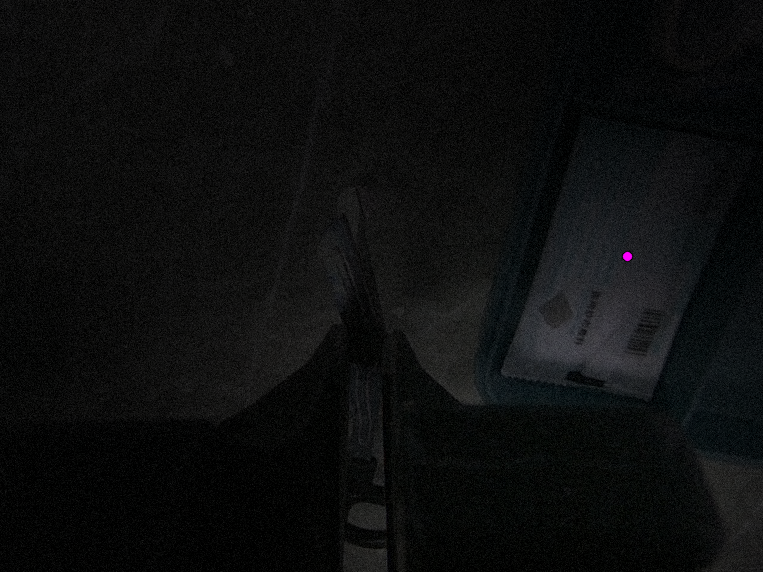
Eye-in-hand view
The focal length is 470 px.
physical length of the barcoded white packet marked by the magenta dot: 10 centimetres
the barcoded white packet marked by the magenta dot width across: 6 centimetres
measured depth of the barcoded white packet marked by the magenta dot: 16 centimetres
